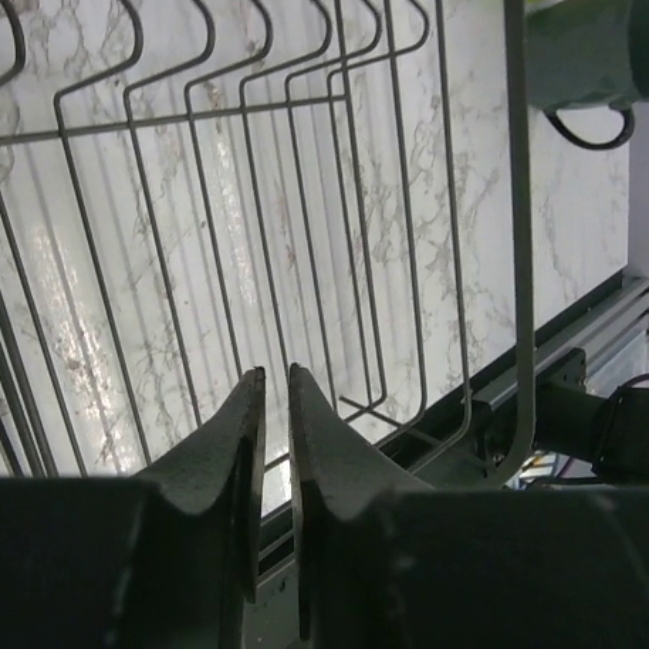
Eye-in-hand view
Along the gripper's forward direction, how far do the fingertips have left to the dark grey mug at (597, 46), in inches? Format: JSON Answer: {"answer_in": 12.9}
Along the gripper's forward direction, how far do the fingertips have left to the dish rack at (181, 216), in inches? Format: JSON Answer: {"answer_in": 5.4}
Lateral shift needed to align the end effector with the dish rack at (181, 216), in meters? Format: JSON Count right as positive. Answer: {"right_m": -0.050}
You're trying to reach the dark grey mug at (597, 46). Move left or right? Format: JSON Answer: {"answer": "right"}
